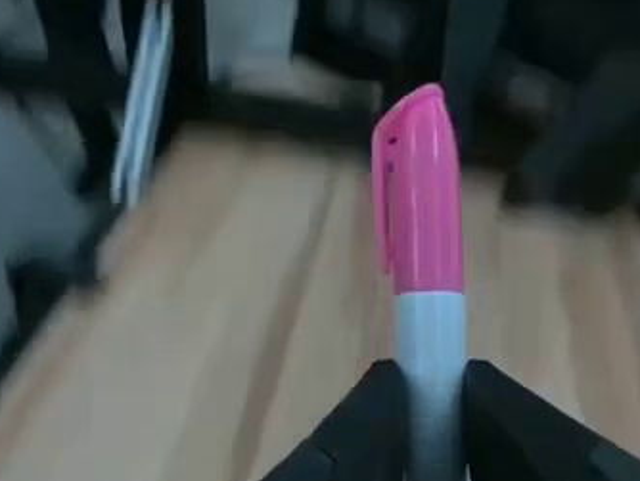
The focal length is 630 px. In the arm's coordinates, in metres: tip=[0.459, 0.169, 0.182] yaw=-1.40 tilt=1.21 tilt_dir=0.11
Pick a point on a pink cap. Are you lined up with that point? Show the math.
Pink cap: pixel (411, 177)
Going straight down, the gripper lands at: (433, 381)
Offset right in the picture ≈ -0.009 m
Offset up in the picture ≈ 0.021 m
Picture right, in the arm's axes = (cos(yaw), sin(yaw)) = (cos(-1.40), sin(-1.40)) = (0.170, -0.985)
Picture up, in the arm's axes = (-sin(yaw), cos(yaw)) = (0.985, 0.170)
Move = offset right · picture right + offset up · picture up = -0.009 · (0.170, -0.985) + 0.021 · (0.985, 0.170) = (0.019, 0.012) m
New position = tip + move = (0.459, 0.169) + (0.019, 0.012) = (0.478, 0.181) m
Distance to move = √(0.019² + 0.012²) = 0.022 m
Lined up (within 0.02 m)? 0.022 ≥ 0.02, so no
